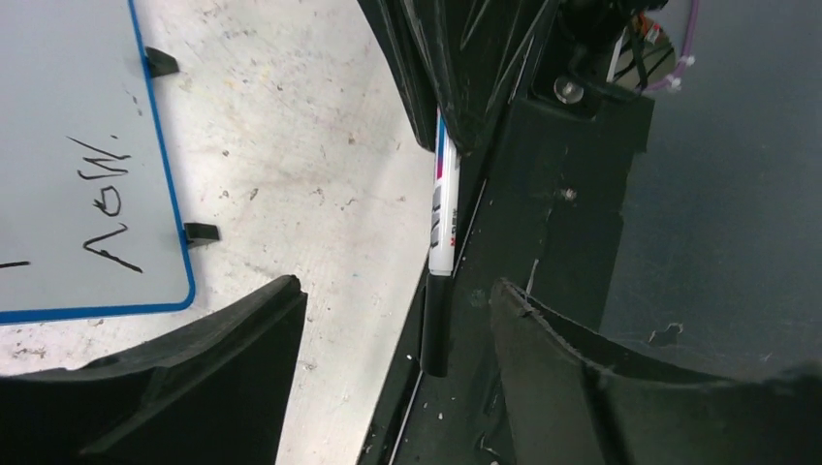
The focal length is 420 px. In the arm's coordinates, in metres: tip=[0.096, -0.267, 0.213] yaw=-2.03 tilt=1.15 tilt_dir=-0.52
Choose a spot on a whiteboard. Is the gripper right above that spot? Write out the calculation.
Whiteboard: at (92, 236)
Where the gripper would land: (372, 322)
Gap right in the picture ≈ -0.169 m
Gap up in the picture ≈ 0.040 m
Picture right, in the arm's axes = (cos(yaw), sin(yaw)) = (cos(-2.03), sin(-2.03)) = (-0.443, -0.896)
Picture up, in the arm's axes = (-sin(yaw), cos(yaw)) = (0.896, -0.443)
Move = gap right × picture right + gap up × picture up = -0.169 × (-0.443, -0.896) + 0.040 × (0.896, -0.443) = (0.111, 0.134) m
Target = tip + move = (0.096, -0.267) + (0.111, 0.134) = (0.207, -0.133) m
Distance to move = √(0.111² + 0.134²) = 0.174 m
Lined up (within 0.02 m)? 0.174 ≥ 0.02, so no
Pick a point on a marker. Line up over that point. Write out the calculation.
Marker: at (446, 170)
Where the gripper would land: (372, 322)
Gap right in the picture ≈ 0.020 m
Gap up in the picture ≈ 0.047 m
Picture right, in the arm's axes = (cos(yaw), sin(yaw)) = (cos(-2.03), sin(-2.03)) = (-0.443, -0.896)
Picture up, in the arm's axes = (-sin(yaw), cos(yaw)) = (0.896, -0.443)
Move = gap right × picture right + gap up × picture up = 0.020 × (-0.443, -0.896) + 0.047 × (0.896, -0.443) = (0.033, -0.039) m
Target = tip + move = (0.096, -0.267) + (0.033, -0.039) = (0.129, -0.306) m
Distance to move = √(0.033² + (-0.039)²) = 0.051 m
Lined up to begin with (within 0.02 m)? 0.051 ≥ 0.02, so no
